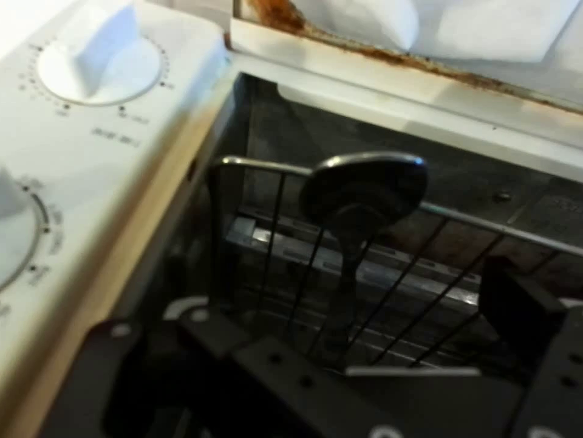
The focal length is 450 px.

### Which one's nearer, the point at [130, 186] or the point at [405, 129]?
the point at [130, 186]

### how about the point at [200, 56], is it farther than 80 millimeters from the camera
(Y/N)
Y

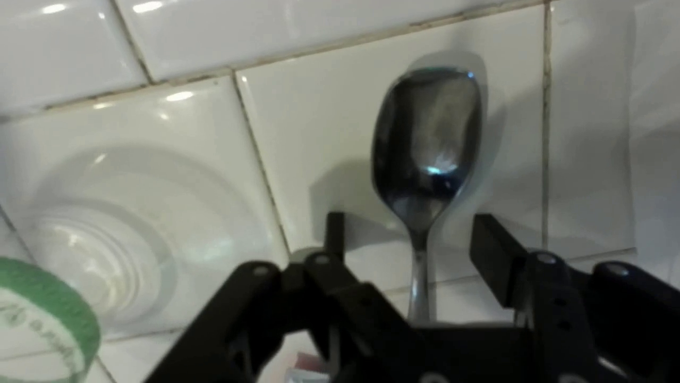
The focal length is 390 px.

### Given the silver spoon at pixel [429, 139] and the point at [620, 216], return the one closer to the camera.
The silver spoon at pixel [429, 139] is in front.

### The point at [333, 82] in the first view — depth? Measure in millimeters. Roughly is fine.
The camera is 172 millimeters from the point at [333, 82] in the first view.

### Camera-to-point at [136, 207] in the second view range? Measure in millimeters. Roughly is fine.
About 160 millimeters.

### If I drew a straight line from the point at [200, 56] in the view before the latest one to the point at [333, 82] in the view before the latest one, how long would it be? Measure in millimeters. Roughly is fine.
Around 51 millimeters, point to point.

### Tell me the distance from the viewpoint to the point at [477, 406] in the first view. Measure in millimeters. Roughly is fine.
87 millimeters from the camera.

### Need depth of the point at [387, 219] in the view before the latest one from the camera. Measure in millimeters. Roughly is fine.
Depth: 141 millimeters.

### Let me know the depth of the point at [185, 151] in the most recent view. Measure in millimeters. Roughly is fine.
It's 150 millimeters away.

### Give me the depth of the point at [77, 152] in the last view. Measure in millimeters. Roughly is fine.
Maybe 150 millimeters.

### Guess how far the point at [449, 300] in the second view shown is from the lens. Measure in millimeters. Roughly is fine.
183 millimeters or so.

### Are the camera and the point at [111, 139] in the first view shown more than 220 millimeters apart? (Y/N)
N

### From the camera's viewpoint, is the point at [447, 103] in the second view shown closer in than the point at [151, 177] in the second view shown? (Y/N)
Y

